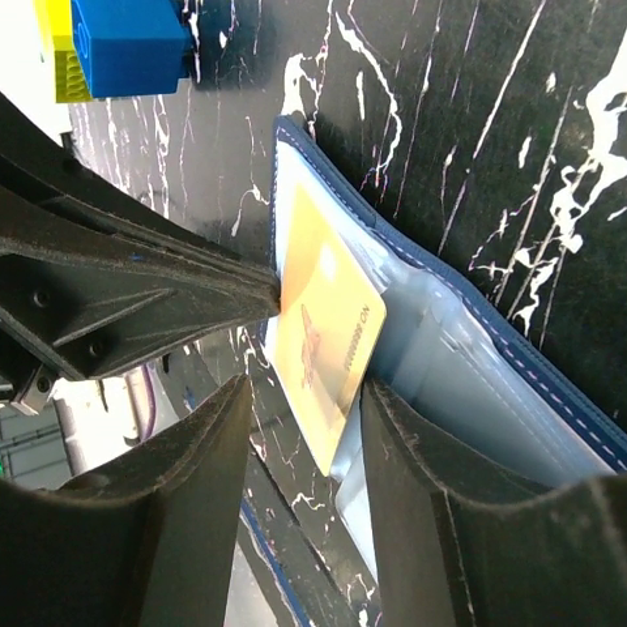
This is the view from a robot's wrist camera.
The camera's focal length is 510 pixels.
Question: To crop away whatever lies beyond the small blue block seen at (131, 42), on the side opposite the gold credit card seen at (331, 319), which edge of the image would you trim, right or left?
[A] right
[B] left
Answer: B

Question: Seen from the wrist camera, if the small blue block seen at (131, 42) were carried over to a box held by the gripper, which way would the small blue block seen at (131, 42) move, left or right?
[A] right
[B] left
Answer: A

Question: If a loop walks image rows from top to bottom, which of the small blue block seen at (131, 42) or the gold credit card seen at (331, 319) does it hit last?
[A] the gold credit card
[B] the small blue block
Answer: A

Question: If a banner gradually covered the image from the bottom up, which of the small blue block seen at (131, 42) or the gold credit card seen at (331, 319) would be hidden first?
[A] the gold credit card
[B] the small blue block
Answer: A

